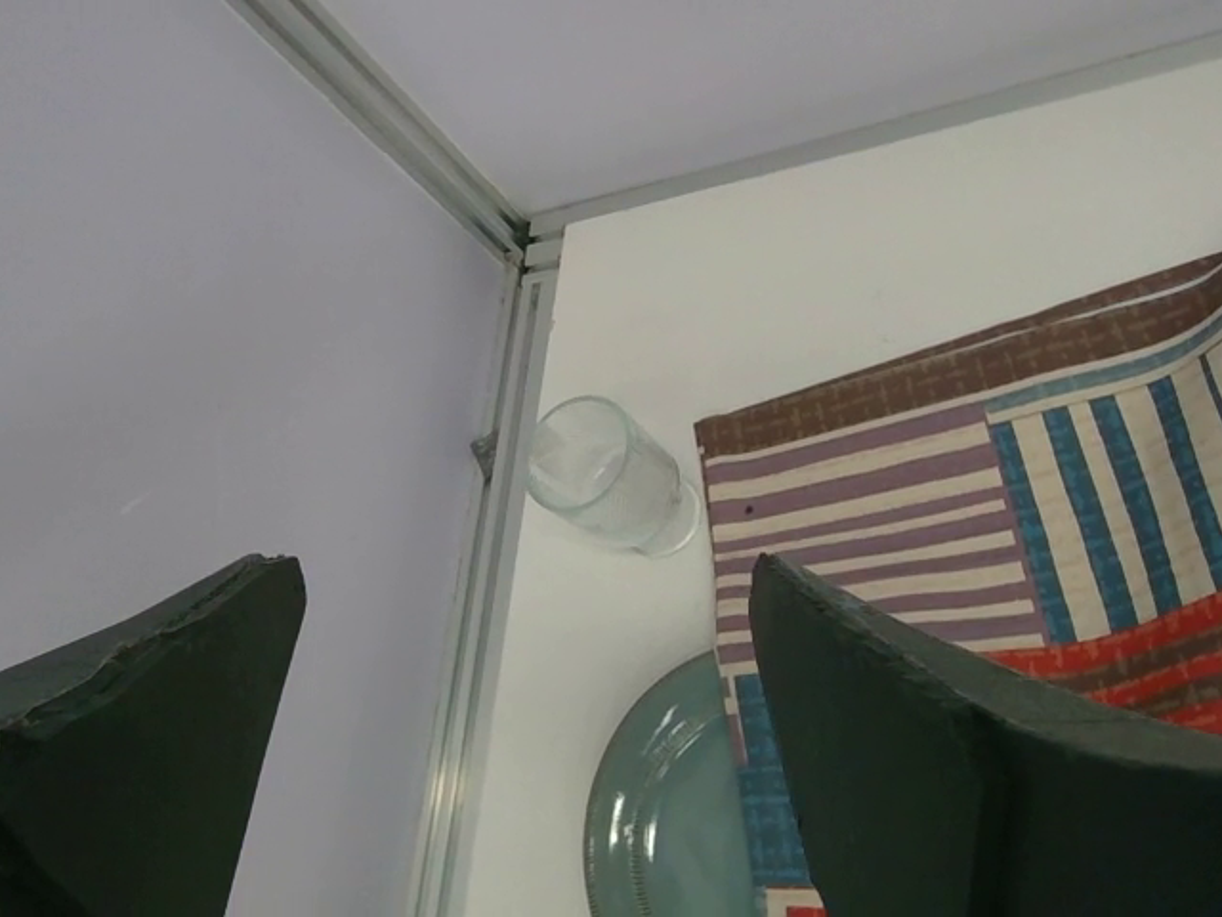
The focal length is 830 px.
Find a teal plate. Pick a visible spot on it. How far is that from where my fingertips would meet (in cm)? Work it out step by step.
Where the fingertips would meet: at (518, 568), depth ≈ 14.9 cm
Teal plate: at (665, 831), depth ≈ 45.3 cm
Ahead = object depth - fingertip depth = 45.3 - 14.9 = 30.4 cm
Right of the fingertips ≈ 7.8 cm
Down from the fingertips ≈ 18.2 cm
Total distance = √(ahead² + right² + down²) = √(30.4² + 7.8² + 18.2²) = 36.3 cm
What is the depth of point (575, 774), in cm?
50.2
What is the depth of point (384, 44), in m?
0.569
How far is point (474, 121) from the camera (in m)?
0.621
